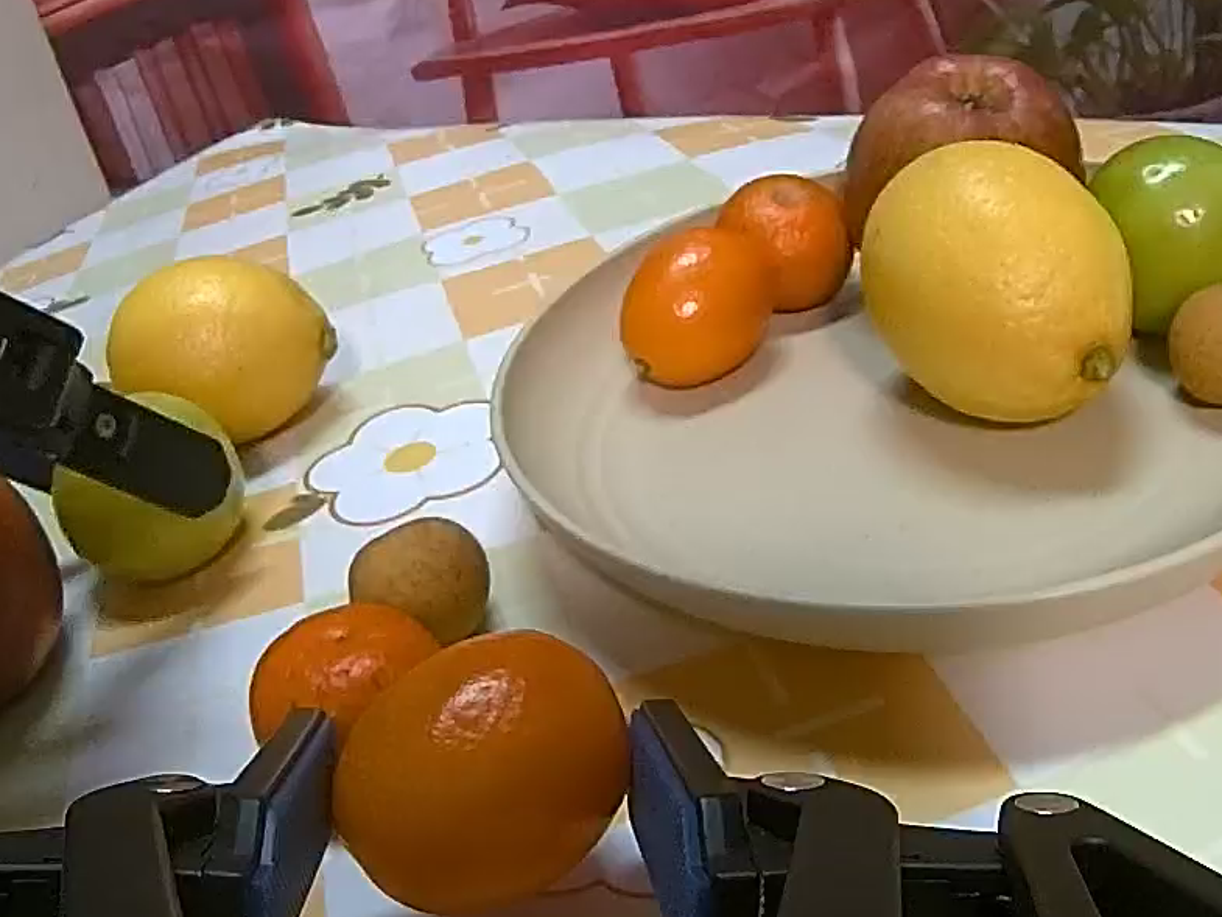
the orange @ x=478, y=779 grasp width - 3.6 cm.
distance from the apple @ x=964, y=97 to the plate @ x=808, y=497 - 11.0 cm.
